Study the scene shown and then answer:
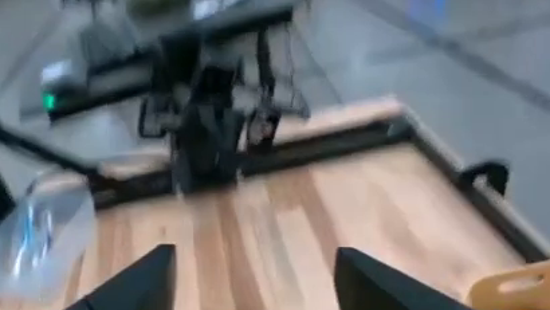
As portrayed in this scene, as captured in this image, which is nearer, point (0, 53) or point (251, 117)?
point (251, 117)

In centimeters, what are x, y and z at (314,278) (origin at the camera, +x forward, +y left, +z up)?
(57.5, -5.1, -16.2)

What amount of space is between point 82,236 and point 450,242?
542mm

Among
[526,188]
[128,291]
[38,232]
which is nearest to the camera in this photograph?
[128,291]

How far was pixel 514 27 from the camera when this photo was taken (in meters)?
3.546

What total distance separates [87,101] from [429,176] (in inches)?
30.78

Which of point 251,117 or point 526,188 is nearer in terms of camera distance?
point 251,117

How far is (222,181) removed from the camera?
0.765 meters

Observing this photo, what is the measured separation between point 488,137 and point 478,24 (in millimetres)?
1657

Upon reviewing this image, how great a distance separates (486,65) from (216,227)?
2.882 meters

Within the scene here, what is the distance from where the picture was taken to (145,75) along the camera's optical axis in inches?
43.11

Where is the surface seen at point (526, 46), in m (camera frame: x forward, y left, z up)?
(3.252, -1.676, 0.722)

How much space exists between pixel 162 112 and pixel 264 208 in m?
0.247

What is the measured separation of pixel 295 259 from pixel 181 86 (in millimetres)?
291

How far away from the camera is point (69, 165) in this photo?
688 millimetres

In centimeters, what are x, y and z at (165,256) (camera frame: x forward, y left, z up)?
(9.3, 2.4, -2.3)

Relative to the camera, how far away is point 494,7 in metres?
3.938

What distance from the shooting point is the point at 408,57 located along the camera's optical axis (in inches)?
131.11

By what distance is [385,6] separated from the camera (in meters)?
4.350

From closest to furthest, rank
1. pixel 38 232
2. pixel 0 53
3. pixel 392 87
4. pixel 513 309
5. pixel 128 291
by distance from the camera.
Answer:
pixel 128 291, pixel 513 309, pixel 38 232, pixel 392 87, pixel 0 53

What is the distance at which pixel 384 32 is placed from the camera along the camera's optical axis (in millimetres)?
3795

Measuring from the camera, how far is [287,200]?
721 mm
